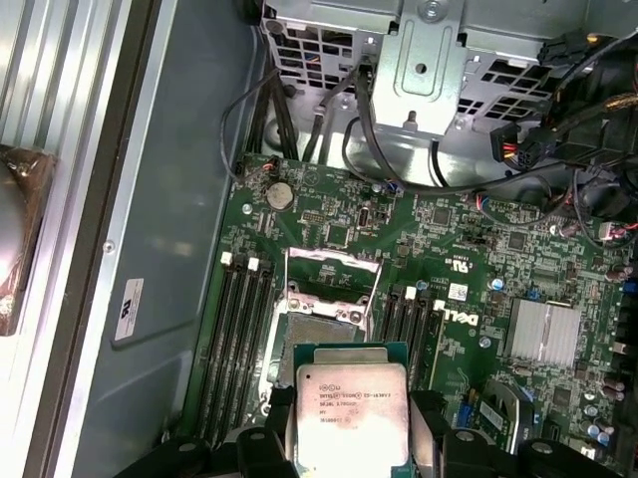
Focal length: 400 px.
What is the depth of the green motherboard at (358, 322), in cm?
29.7
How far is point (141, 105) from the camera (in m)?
0.160
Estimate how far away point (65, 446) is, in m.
0.152
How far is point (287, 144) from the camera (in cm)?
31.7
